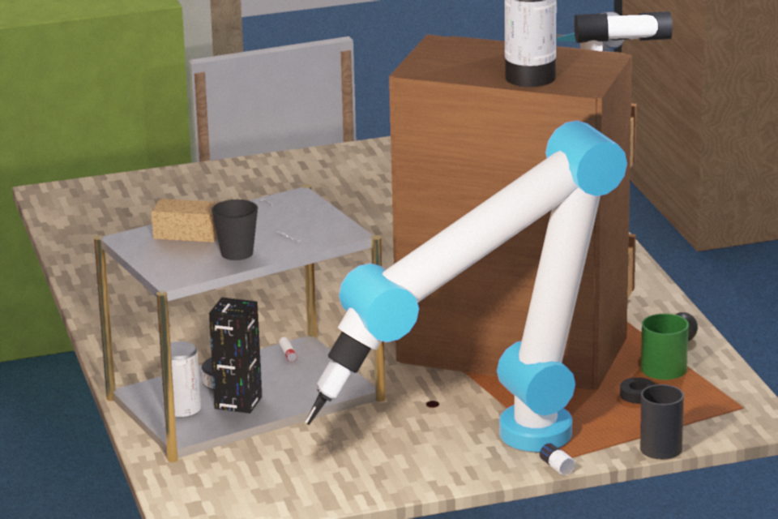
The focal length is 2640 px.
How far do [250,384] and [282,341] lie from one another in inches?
9.52

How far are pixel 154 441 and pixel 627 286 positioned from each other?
930 millimetres

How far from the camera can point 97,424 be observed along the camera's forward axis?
6593mm

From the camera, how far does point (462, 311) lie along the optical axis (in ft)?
15.643

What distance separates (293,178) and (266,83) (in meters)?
0.980

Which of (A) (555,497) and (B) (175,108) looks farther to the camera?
(B) (175,108)

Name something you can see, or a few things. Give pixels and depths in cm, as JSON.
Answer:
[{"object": "cup", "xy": [235, 228], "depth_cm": 449.3}]

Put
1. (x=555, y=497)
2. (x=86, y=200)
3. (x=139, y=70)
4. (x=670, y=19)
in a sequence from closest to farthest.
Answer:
1. (x=670, y=19)
2. (x=86, y=200)
3. (x=555, y=497)
4. (x=139, y=70)

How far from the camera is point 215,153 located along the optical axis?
6605mm

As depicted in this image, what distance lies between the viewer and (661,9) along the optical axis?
24.300 feet

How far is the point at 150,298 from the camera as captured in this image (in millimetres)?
5130

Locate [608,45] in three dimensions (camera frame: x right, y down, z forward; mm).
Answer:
(436, -426, 5249)

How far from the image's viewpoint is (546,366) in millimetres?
4492

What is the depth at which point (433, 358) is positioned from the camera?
483.0 centimetres

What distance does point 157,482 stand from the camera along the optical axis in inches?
176.80

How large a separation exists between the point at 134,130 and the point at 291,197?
6.704ft

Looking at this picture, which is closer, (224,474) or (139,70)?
(224,474)

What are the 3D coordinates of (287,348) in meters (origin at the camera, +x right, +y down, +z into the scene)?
(-0.187, 0.163, 4.851)
